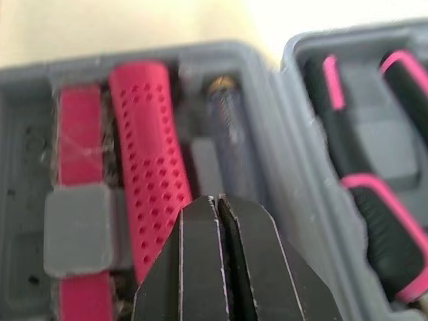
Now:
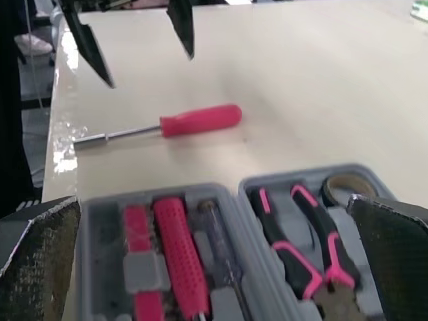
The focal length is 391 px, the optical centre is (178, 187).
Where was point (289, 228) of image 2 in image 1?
[374, 141]
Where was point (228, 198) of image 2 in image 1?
[262, 73]
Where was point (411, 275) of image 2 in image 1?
on the gripper
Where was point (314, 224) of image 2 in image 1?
[427, 135]
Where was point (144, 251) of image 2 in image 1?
[88, 184]
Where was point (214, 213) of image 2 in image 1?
[232, 103]
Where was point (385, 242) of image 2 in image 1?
on the gripper
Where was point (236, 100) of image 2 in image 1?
out of view
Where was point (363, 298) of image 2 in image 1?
out of view
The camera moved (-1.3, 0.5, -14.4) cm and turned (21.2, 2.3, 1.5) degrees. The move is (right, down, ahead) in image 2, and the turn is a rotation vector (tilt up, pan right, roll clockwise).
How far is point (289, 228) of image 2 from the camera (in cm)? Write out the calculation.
Same point in image 1: (374, 141)
Lens distortion: small
Corrected for the turn = (374, 141) rotated by (-21.2, -2.3, -1.5) degrees = (360, 282)
Parallax in x = 360 - 289 = 71 px
Pixels from centre = 360 - 178 = 182 px
Depth = (focal length * move right - pixels from centre * move ahead) / parallax = (391 * (-1.3) - 182 * (-14.4)) / 71 = (-508.3 - (-2620.8)) / 71 = 2112.5 / 71 = 29.8 cm
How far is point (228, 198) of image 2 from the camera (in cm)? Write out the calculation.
Same point in image 1: (262, 73)
Lens distortion: small
Corrected for the turn = (262, 73) rotated by (-21.2, -2.3, -1.5) degrees = (242, 219)
Parallax in y = 219 - 198 = 21 px
Pixels from centre = 219 - 187 = 32 px
Depth = (focal length * move down - pixels from centre * move ahead) / parallax = (391 * 0.5 - 32 * (-14.4)) / 21 = (195.5 - (-460.8)) / 21 = 656.3 / 21 = 31.3 cm
